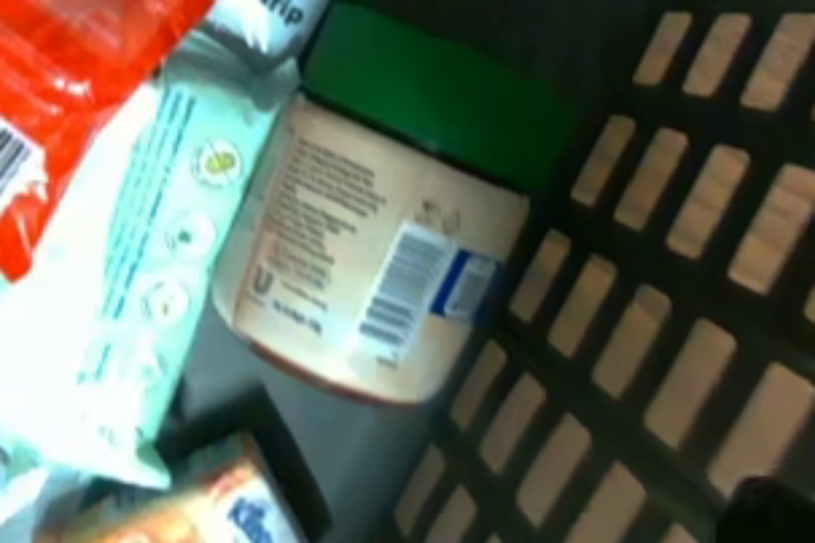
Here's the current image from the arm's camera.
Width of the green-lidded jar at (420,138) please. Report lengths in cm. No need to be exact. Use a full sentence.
To grasp the green-lidded jar at (420,138), the gripper must open about 6 centimetres.
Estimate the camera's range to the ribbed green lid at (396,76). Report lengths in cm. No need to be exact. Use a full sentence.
In camera coordinates, the ribbed green lid at (396,76) has a depth of 19 centimetres.
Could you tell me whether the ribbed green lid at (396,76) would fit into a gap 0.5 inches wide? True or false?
False
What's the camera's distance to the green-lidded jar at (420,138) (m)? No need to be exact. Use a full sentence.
The distance from the camera to the green-lidded jar at (420,138) is 0.19 metres.
